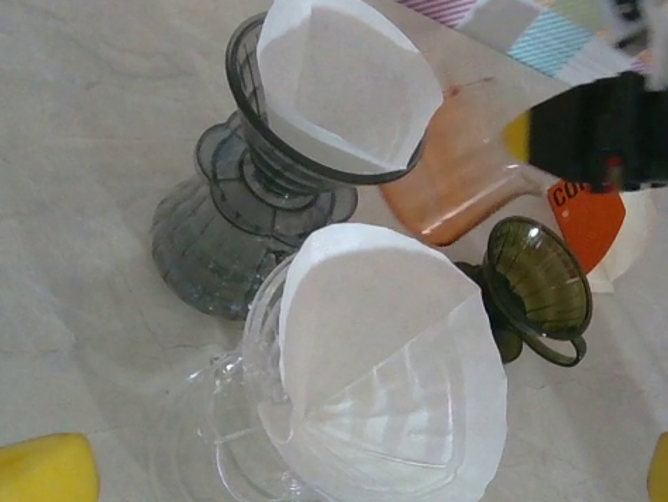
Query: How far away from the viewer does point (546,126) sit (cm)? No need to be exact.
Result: 34
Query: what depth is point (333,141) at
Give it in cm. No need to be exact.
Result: 23
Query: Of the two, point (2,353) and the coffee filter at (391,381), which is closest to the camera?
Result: coffee filter at (391,381)
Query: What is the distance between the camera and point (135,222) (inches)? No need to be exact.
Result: 15
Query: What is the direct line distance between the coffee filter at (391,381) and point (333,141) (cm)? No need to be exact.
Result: 11
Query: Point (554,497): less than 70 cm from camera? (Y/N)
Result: Y
